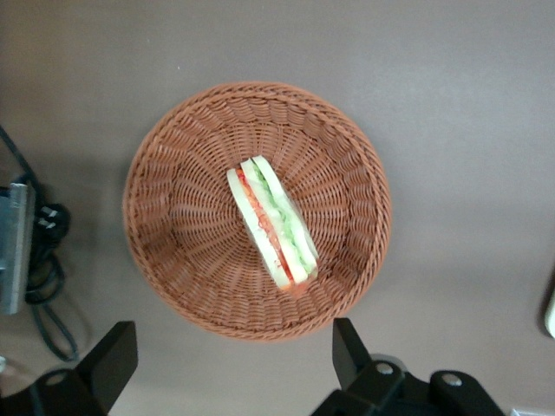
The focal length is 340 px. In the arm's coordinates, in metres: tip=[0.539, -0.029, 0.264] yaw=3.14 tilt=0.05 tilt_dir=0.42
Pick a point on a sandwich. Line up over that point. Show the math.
Sandwich: at (272, 223)
Where the gripper would land: (273, 238)
Gap right in the picture ≈ -0.002 m
Gap up in the picture ≈ 0.011 m
Picture right, in the arm's axes = (cos(yaw), sin(yaw)) = (cos(3.14), sin(3.14)) = (-1.000, 0.002)
Picture up, in the arm's axes = (-sin(yaw), cos(yaw)) = (-0.002, -1.000)
Move = gap right × picture right + gap up × picture up = -0.002 × (-1.000, 0.002) + 0.011 × (-0.002, -1.000) = (0.002, -0.011) m
Target = tip + move = (0.539, -0.029) + (0.002, -0.011) = (0.541, -0.040) m
Length of the move = √(0.002² + (-0.011)²) = 0.011 m
Lined up to begin with (within 0.02 m)? 0.011 < 0.02, so yes
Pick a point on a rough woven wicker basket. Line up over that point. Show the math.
Rough woven wicker basket: at (201, 217)
Where the gripper would land: (273, 238)
Gap right in the picture ≈ -0.093 m
Gap up in the picture ≈ 0.001 m
Picture right, in the arm's axes = (cos(yaw), sin(yaw)) = (cos(3.14), sin(3.14)) = (-1.000, 0.002)
Picture up, in the arm's axes = (-sin(yaw), cos(yaw)) = (-0.002, -1.000)
Move = gap right × picture right + gap up × picture up = -0.093 × (-1.000, 0.002) + 0.001 × (-0.002, -1.000) = (0.093, -0.001) m
Target = tip + move = (0.539, -0.029) + (0.093, -0.001) = (0.632, -0.030) m
Length of the move = √(0.093² + (-0.001)²) = 0.093 m
Lined up to begin with (within 0.02 m)? 0.093 ≥ 0.02, so no
